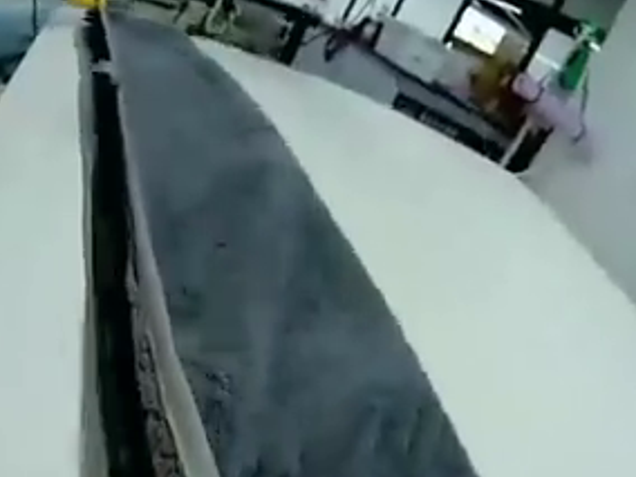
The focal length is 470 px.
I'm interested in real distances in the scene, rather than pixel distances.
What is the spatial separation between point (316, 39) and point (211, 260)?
307.2 cm

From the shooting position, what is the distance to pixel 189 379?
6.66 inches

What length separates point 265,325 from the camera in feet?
0.70

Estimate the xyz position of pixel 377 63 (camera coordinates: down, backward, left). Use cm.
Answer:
(-95.9, -249.9, -36.4)

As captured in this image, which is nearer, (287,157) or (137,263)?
(137,263)

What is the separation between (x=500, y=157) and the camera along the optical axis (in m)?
2.80

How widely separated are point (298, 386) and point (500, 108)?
304.4 centimetres

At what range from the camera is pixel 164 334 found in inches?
6.66

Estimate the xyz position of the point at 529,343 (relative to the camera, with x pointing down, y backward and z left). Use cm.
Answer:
(8.2, -38.1, -18.9)

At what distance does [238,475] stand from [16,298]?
113 mm

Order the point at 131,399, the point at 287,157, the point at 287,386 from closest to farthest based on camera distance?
1. the point at 131,399
2. the point at 287,386
3. the point at 287,157

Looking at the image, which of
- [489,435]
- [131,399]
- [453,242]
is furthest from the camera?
[453,242]

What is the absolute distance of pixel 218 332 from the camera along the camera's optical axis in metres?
0.20

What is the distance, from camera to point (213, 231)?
0.26 metres

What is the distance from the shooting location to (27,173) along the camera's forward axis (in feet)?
0.77

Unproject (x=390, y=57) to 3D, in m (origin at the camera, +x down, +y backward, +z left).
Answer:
(-0.994, -2.476, -0.439)

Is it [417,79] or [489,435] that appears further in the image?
[417,79]

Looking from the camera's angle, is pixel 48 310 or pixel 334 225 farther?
pixel 334 225

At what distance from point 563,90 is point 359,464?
2.67m

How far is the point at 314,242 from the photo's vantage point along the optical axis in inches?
11.87

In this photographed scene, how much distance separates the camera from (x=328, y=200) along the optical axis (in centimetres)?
39.1

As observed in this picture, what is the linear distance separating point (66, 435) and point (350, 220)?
0.28 meters

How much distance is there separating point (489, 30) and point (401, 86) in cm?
241.0
